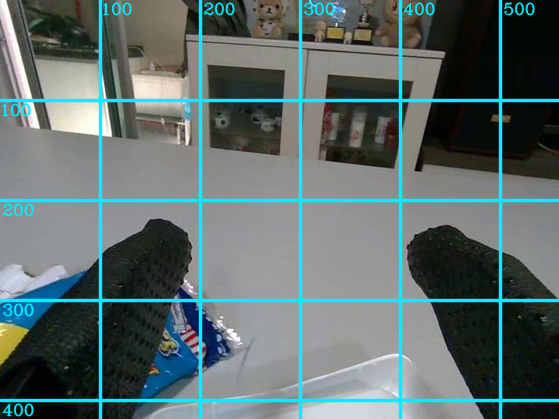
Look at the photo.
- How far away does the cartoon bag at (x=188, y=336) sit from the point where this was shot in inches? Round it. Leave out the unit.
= 9
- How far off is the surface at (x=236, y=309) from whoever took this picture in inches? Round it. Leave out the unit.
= 10
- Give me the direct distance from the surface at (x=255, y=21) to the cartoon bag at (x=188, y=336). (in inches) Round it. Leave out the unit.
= 46
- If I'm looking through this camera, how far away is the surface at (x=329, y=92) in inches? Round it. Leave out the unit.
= 39
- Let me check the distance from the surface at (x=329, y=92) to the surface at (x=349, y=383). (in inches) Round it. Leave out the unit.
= 35
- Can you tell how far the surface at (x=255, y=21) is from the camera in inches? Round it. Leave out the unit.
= 46
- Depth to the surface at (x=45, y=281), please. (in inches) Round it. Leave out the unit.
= 11
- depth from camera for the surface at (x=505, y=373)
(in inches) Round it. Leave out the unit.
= 3
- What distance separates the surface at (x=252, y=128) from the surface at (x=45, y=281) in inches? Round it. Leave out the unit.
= 34
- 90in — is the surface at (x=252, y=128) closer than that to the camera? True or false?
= true
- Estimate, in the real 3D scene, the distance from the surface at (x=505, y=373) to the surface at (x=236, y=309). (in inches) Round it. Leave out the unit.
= 8
